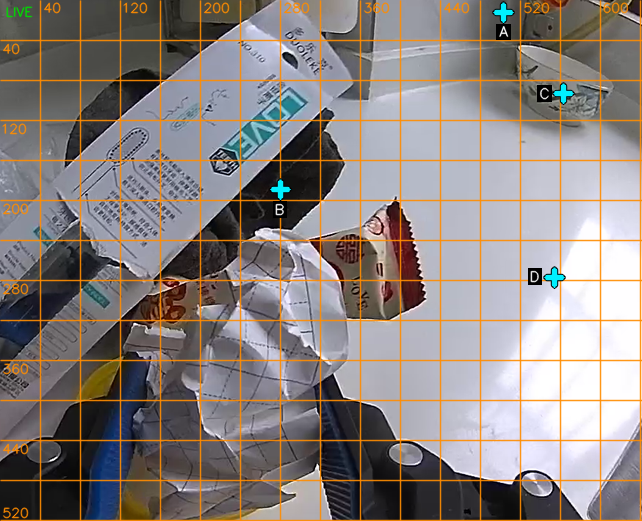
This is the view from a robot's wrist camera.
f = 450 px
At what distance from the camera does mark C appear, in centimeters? Roughly 39.0 cm.
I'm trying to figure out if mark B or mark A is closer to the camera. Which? Mark B.
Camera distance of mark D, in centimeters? Roughly 24.3 cm.
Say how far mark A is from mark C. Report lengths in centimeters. Roughly 18.2 cm.
